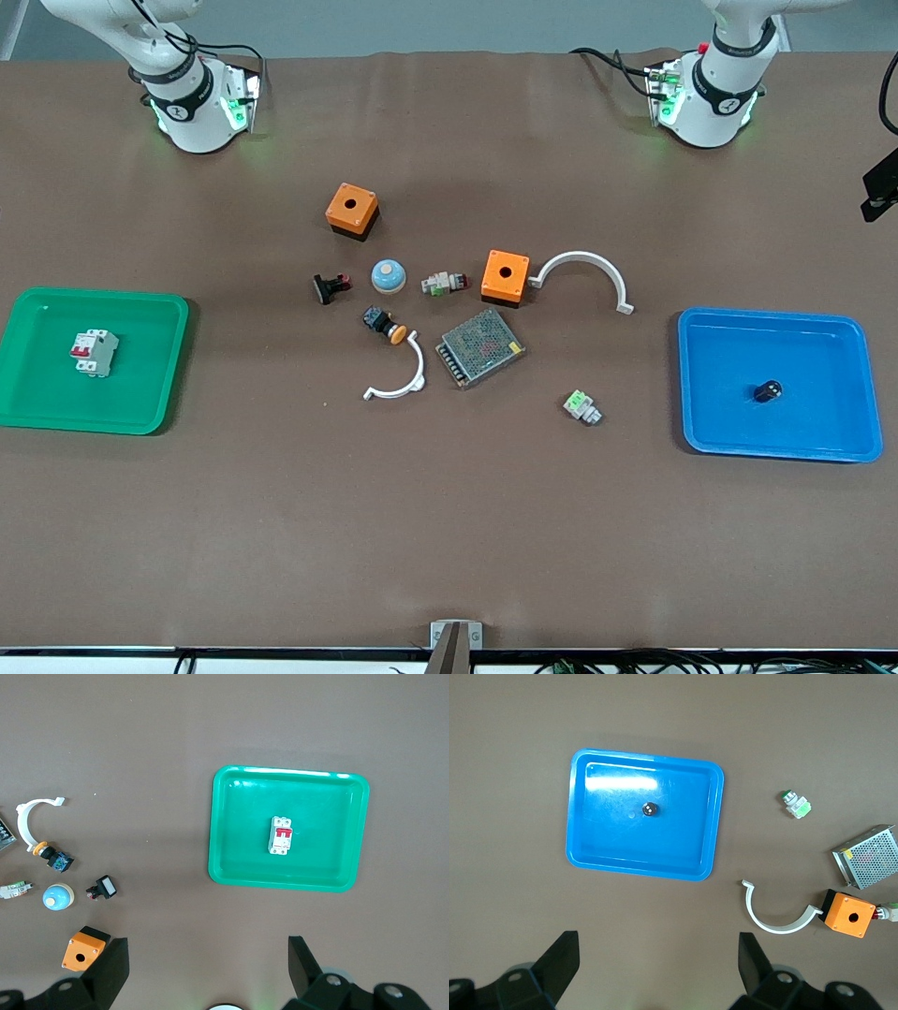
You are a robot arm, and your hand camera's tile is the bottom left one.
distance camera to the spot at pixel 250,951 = 67.2 cm.
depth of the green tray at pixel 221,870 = 62.9 cm.
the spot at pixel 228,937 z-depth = 66.7 cm.
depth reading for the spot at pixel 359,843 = 59.0 cm.
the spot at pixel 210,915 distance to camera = 65.8 cm.
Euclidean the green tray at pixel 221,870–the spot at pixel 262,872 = 9.5 cm.
